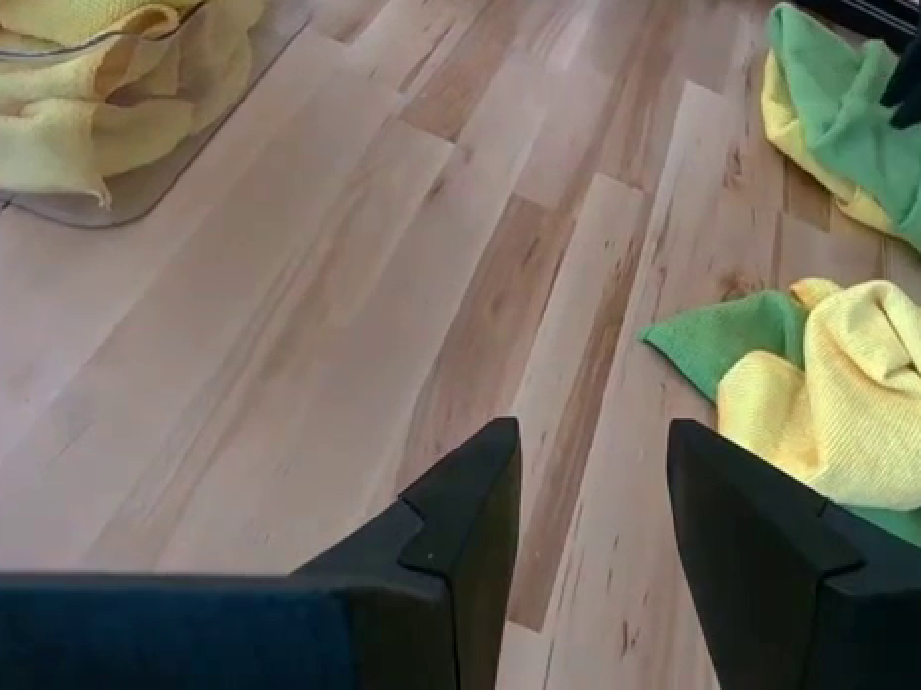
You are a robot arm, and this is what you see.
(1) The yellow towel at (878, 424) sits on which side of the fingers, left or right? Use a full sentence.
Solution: The lateral correction needed for the yellow towel at (878, 424) is to the right.
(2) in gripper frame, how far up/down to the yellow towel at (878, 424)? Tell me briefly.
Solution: You'd move 86 mm down.
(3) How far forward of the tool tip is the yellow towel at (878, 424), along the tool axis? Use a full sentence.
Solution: The remaining forward travel before the fingers are even with the yellow towel at (878, 424) is 177 mm.
